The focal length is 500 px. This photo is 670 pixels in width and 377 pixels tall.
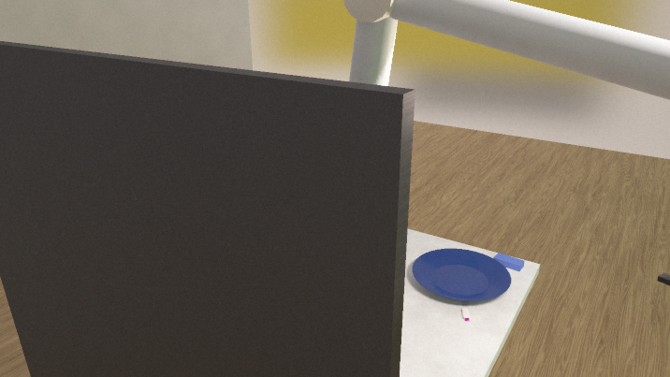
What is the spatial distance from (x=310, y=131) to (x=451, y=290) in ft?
2.770

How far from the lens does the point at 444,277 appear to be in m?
1.193

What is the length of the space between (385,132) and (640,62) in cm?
22.4

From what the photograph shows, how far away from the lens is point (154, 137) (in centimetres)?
51.2

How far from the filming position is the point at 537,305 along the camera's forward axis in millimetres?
2549

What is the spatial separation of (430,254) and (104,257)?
81.8 centimetres

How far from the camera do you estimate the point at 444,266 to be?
1240mm

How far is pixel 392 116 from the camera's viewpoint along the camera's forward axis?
35.5 cm

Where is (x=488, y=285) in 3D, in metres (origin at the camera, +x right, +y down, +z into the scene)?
(0.358, 0.226, 1.158)

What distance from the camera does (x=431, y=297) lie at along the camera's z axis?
1123mm

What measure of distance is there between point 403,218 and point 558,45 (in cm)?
20.7

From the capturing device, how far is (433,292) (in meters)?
1.104

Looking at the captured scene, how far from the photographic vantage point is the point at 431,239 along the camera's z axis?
137.8cm

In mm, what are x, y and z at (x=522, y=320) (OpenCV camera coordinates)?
(921, 646, 2438)

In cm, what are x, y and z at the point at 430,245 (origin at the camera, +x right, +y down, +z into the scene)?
(25.9, 15.4, 134.5)

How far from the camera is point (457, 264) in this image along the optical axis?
1247 millimetres

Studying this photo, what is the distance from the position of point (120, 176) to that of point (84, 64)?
4.95 inches
